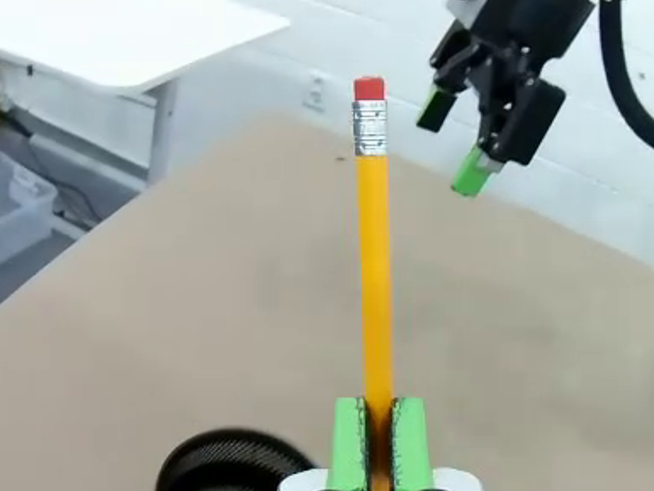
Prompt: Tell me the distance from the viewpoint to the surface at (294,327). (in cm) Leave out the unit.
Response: 51.0

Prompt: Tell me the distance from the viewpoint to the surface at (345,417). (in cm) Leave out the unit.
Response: 13.4

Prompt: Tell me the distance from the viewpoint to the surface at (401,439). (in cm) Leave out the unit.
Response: 12.3

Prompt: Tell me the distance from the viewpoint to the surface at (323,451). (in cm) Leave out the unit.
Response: 41.5

